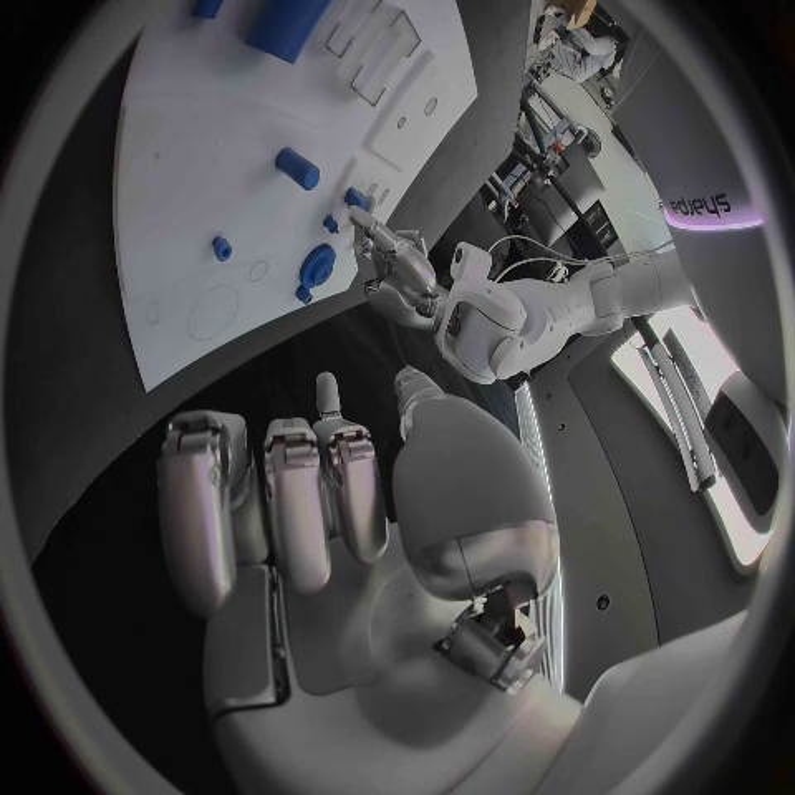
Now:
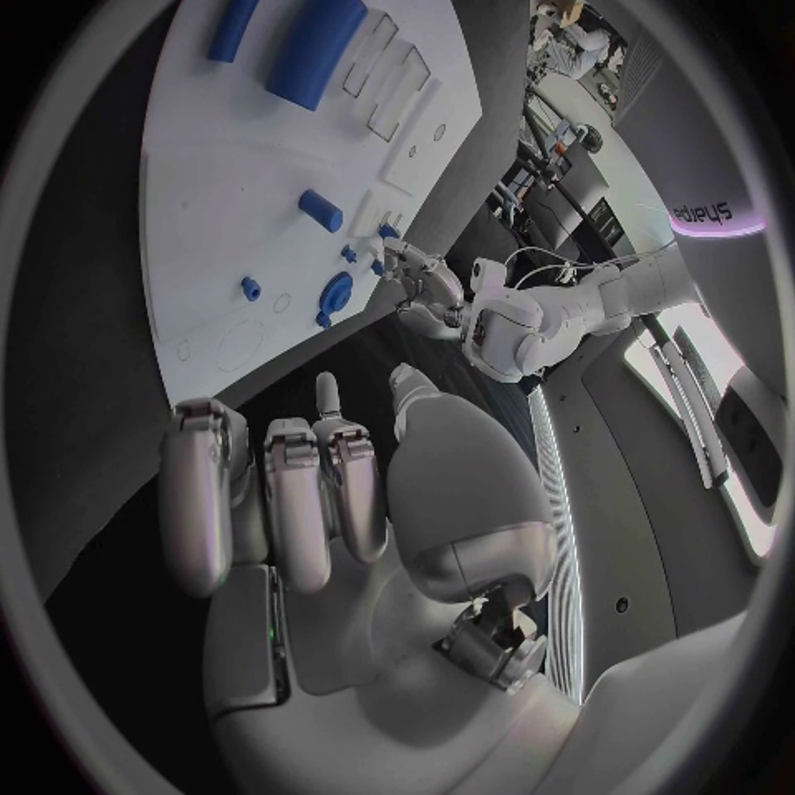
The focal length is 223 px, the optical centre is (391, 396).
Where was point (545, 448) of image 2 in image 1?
[530, 445]
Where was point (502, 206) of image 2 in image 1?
[497, 199]
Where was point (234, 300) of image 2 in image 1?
[205, 261]
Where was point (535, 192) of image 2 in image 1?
[531, 187]
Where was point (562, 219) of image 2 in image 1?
[557, 215]
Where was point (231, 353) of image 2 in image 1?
[203, 320]
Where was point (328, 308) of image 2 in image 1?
[309, 282]
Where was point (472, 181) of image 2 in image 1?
[466, 166]
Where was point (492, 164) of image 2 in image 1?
[487, 152]
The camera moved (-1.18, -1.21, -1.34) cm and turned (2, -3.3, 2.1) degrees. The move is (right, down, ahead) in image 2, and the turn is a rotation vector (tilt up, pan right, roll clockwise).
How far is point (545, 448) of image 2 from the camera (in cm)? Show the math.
In image 1: (530, 445)
Lens distortion: too large to triangulate
Estimated depth ≈ 197.1 cm
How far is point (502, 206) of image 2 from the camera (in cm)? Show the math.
In image 1: (497, 199)
Lens distortion: too large to triangulate
Estimated depth ≈ 128.0 cm
